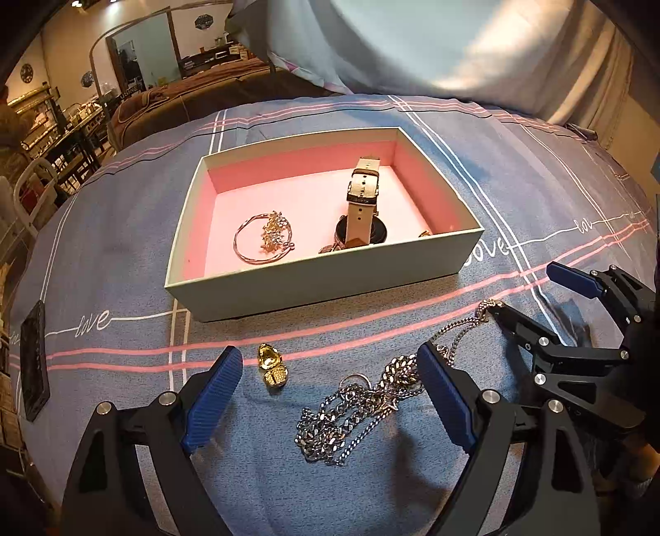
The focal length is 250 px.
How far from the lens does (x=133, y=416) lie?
0.059 metres

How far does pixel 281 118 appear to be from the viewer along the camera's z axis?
32.3 cm

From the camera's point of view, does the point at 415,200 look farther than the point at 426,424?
Yes

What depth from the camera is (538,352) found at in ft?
0.359

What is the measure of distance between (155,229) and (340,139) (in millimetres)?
211

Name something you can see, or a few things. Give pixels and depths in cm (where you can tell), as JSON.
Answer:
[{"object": "watch", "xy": [362, 202], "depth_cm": 15.3}, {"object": "gold bracelet", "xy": [264, 237]}, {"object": "dark phone", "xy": [35, 358]}, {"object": "open box", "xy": [322, 280], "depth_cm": 14.9}, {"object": "gold earring", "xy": [272, 366], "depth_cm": 14.6}, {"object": "tangled silver chain necklace", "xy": [354, 407]}]

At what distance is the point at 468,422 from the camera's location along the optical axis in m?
0.062

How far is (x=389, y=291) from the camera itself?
174 millimetres

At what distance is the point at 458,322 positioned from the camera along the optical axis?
16.0 cm

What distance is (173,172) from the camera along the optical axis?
268 mm

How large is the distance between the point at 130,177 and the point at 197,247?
0.257 meters

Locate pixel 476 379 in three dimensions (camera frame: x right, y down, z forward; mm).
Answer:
(95, 66, 136)

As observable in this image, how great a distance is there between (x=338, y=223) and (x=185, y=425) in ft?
0.571

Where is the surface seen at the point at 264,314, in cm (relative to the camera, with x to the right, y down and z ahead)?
(-4.5, 2.5, 16.8)

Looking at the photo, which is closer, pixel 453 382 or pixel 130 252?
pixel 453 382

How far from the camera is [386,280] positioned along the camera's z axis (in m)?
0.163

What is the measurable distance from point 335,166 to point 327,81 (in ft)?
1.211

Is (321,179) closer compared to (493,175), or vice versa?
(321,179)
